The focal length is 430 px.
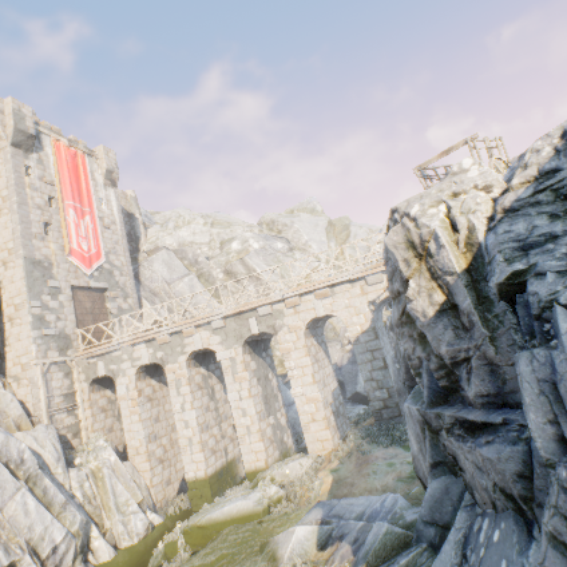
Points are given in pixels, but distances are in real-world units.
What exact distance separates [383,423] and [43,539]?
42.5ft

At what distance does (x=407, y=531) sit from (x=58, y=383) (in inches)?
698

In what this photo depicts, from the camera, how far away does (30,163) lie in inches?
897

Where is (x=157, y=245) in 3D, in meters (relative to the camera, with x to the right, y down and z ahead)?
(-11.28, -3.44, 36.85)

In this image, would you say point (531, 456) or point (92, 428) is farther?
point (92, 428)

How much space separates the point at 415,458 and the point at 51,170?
2425cm

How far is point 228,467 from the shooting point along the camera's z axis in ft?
71.0

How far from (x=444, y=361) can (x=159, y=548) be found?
39.9 feet

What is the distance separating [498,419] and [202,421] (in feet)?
50.7

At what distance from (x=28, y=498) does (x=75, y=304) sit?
36.8 ft

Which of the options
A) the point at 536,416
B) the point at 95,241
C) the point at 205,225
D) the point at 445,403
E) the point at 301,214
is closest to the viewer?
the point at 536,416

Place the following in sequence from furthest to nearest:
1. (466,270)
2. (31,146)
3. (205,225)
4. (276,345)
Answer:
(205,225)
(276,345)
(31,146)
(466,270)

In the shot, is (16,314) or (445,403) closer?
(445,403)

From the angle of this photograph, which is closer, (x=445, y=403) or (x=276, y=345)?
(x=445, y=403)

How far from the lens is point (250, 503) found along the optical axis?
14407mm

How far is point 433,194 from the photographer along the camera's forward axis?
9.30 metres

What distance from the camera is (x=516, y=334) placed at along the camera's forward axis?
727 centimetres

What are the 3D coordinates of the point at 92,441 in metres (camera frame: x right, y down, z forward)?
(-9.27, 7.60, 20.54)

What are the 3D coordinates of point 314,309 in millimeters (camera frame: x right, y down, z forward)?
(1268, 1058, 18731)

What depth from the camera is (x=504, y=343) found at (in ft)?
24.6

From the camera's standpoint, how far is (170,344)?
20.7 metres

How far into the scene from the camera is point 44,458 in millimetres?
17672

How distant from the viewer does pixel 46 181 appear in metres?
23.5
